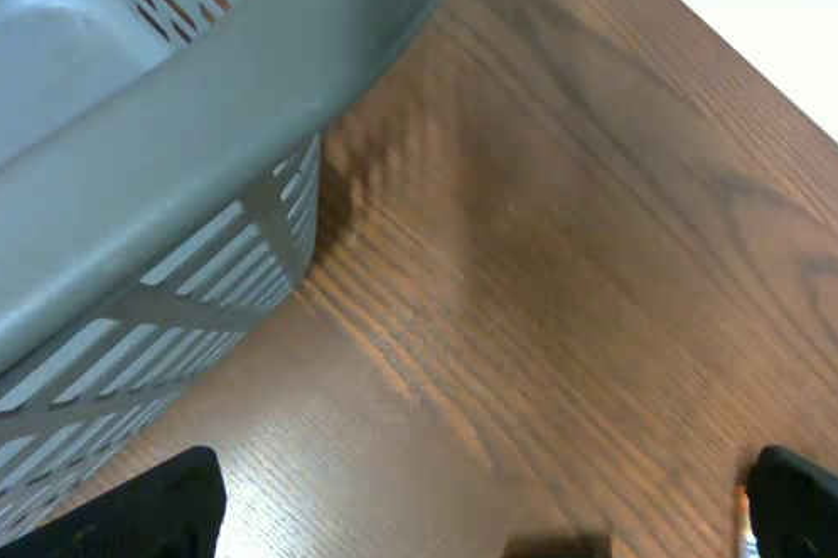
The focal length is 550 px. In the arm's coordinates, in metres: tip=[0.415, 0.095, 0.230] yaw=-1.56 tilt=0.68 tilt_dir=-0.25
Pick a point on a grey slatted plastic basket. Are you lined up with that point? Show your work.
Grey slatted plastic basket: pixel (130, 140)
Where the gripper would land if it went straight down: (395, 419)
Error right in the picture ≈ -0.055 m
Error up in the picture ≈ 0.051 m
Picture right, in the arm's axes = (cos(yaw), sin(yaw)) = (cos(-1.56), sin(-1.56)) = (0.011, -1.000)
Picture up, in the arm's axes = (-sin(yaw), cos(yaw)) = (1.000, 0.011)
Move = error right · picture right + error up · picture up = -0.055 · (0.011, -1.000) + 0.051 · (1.000, 0.011) = (0.050, 0.056) m
Target = tip + move = (0.415, 0.095) + (0.050, 0.056) = (0.465, 0.151) m
Length of the move = √(0.050² + 0.056²) = 0.075 m
Lined up (within 0.02 m)? 0.075 ≥ 0.02, so no
